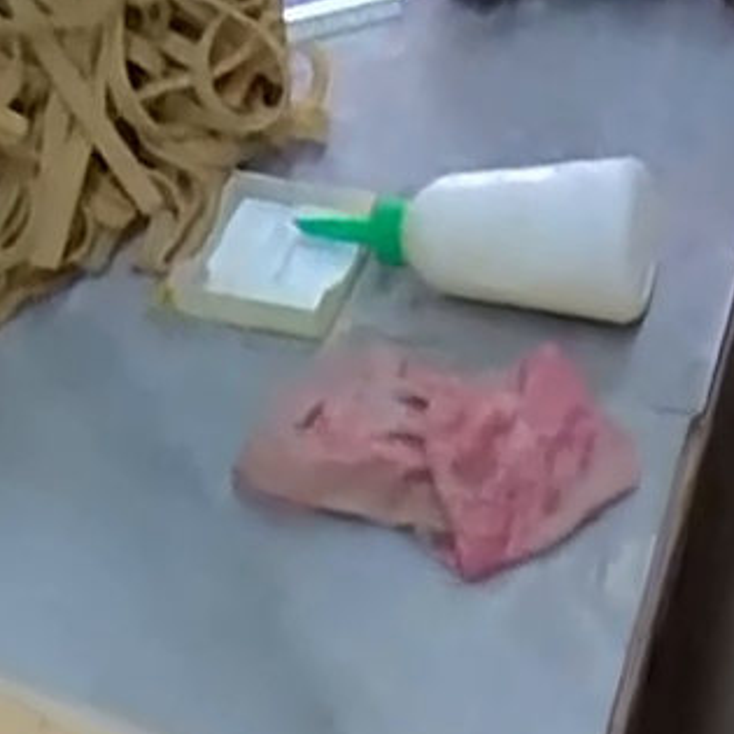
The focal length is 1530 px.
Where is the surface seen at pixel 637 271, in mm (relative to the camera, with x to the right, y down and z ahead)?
(113, -40, 633)

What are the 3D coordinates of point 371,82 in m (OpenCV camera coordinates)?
(0.003, -0.136, 0.743)

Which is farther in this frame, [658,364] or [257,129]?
[257,129]

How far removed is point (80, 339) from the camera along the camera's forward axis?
67.7cm

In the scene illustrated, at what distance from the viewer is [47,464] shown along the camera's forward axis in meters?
0.64

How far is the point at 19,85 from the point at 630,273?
265mm

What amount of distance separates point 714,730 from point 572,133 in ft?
2.11

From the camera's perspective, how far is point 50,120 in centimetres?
66.2

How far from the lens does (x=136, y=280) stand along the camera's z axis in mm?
687

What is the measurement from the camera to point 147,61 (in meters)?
0.68

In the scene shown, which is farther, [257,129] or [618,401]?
[257,129]

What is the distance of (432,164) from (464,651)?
291 millimetres

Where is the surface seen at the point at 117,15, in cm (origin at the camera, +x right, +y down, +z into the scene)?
(-10.2, -14.6, 65.7)

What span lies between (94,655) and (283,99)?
27.0cm

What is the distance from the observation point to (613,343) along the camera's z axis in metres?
0.62

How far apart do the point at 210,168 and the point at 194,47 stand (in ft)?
0.18

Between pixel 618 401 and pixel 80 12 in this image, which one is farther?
pixel 80 12

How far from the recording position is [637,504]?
574 millimetres

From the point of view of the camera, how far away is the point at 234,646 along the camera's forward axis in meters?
0.57

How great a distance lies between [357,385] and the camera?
61.0cm
